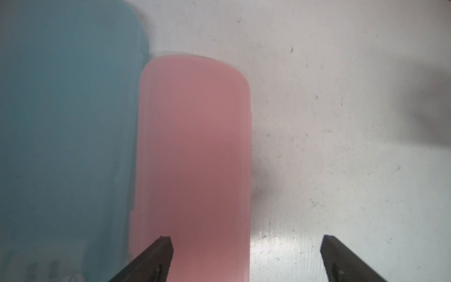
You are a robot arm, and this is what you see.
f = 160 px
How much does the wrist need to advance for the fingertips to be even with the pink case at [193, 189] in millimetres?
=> 33 millimetres
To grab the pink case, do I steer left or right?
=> left
